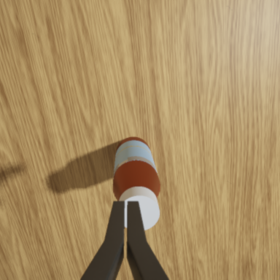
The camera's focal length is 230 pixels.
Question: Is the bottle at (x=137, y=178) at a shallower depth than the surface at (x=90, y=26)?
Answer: yes

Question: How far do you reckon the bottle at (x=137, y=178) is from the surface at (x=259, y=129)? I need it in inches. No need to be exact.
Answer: Straight line: 7 in.

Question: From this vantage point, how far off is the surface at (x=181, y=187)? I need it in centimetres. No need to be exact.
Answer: Roughly 30 cm.

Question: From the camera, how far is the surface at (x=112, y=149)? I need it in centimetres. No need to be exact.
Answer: About 28 cm from the camera.

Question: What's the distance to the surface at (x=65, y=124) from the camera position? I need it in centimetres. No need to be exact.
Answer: I'd say 27 cm.

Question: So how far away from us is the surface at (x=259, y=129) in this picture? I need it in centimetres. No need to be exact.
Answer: 28 cm from the camera.

